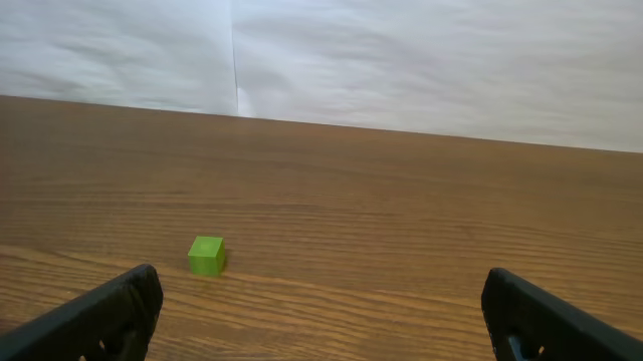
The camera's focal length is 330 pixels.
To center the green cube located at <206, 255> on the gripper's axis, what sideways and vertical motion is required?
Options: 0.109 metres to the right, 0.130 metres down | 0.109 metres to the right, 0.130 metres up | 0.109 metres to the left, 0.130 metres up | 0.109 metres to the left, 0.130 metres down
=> 0.109 metres to the left, 0.130 metres down
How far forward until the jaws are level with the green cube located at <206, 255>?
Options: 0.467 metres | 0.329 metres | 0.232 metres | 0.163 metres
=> 0.163 metres
